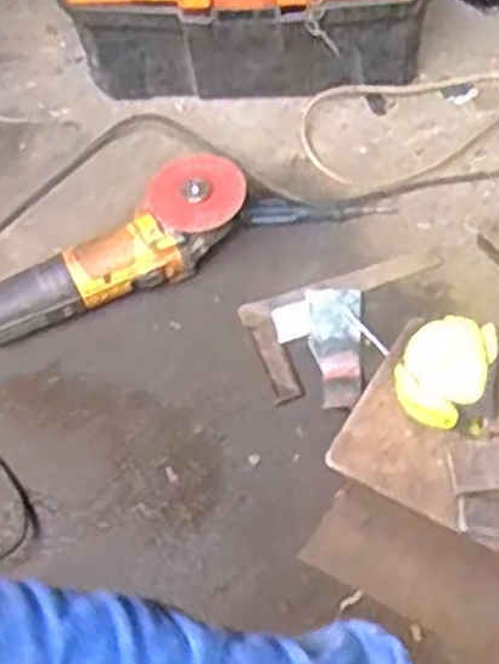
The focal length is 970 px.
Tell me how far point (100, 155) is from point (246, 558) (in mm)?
500

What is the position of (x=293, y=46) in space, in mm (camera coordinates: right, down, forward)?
(48, -300, 1030)

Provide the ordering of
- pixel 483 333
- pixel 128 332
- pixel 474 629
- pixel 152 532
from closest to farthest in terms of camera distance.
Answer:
pixel 483 333
pixel 474 629
pixel 152 532
pixel 128 332

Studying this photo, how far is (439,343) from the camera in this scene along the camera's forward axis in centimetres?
58.5

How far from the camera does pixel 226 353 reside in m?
0.944

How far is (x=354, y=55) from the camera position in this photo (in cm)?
105.3

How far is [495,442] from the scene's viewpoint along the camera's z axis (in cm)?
59.8

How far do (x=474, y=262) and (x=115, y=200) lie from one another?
39.3 cm

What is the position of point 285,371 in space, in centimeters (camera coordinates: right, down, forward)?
(3.5, 3.8, 92.9)

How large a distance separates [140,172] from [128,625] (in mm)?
799

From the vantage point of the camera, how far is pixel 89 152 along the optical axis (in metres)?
1.102

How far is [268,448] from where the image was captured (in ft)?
2.925

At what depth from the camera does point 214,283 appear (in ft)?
3.233

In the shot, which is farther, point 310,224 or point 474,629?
point 310,224

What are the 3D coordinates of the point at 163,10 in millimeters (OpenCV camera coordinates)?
(-84, -319, 981)

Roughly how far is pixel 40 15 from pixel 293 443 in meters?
0.657

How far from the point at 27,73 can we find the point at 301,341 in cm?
48.8

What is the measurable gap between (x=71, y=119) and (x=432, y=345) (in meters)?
0.680

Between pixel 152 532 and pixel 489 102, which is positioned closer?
pixel 152 532

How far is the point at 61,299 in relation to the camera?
3.114 feet

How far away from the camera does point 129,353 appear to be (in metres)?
0.952

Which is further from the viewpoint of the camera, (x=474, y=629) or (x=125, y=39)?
(x=125, y=39)

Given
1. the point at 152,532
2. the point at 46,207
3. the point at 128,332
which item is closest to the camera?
the point at 152,532
